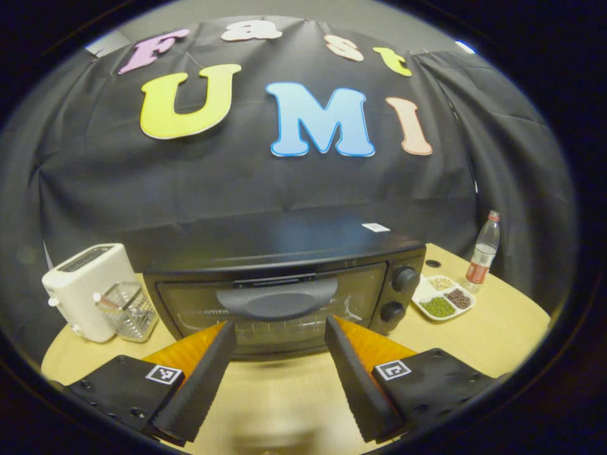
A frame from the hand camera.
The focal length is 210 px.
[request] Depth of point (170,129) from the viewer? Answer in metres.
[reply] 0.470 metres
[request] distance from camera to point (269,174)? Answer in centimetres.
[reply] 60.3 centimetres
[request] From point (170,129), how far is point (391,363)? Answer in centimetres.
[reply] 74.5 centimetres
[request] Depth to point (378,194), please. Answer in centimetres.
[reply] 70.4 centimetres
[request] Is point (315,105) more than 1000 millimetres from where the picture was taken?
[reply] No
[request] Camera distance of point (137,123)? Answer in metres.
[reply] 0.412 metres
